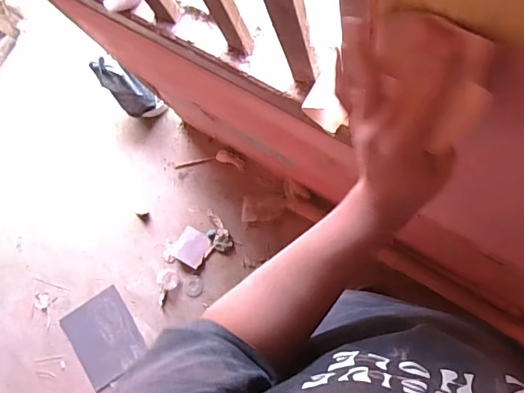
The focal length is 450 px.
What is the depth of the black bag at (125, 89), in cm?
147.0
